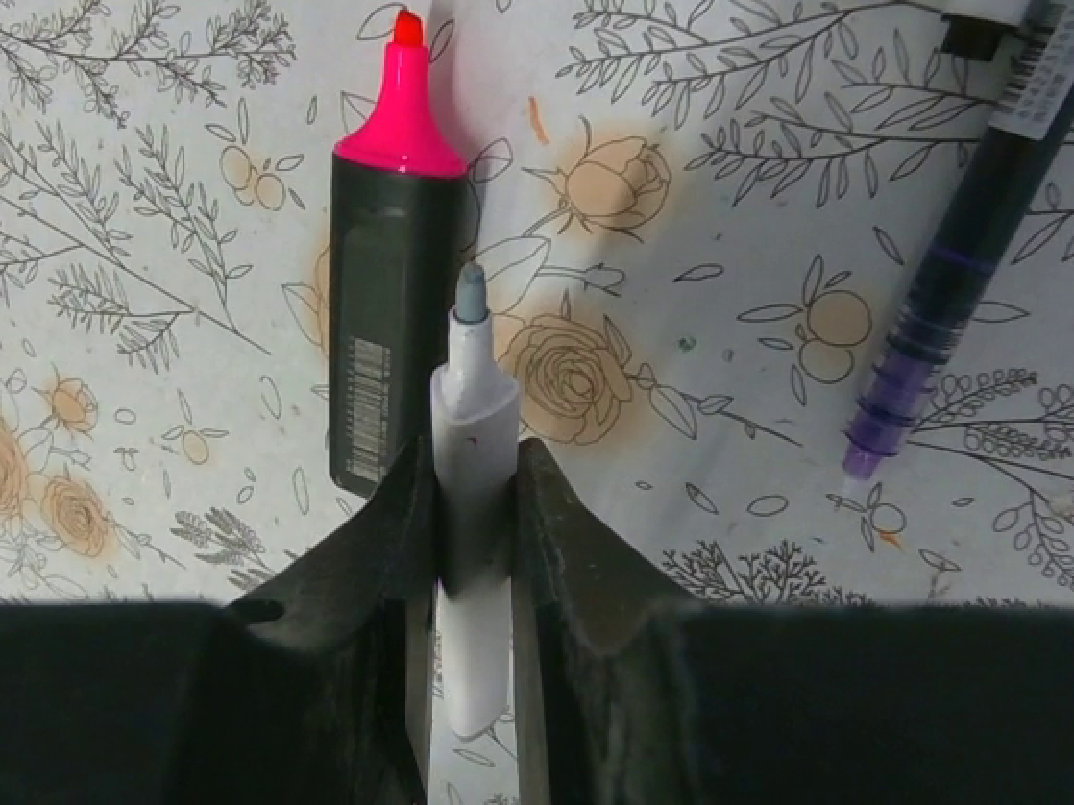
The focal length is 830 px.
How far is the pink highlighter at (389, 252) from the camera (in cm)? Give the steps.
Physical size ≈ 2.4 cm
Edges: (333, 248), (454, 258)
Size in pixels = sqrt((454 - 333)^2 + (258 - 248)^2) = 121 px
Depth = focal length * physical size / size in pixels = 830 * 2.4 / 121 = 16.5 cm
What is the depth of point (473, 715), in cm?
16.0
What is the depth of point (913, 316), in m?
0.13
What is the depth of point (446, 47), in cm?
15.6
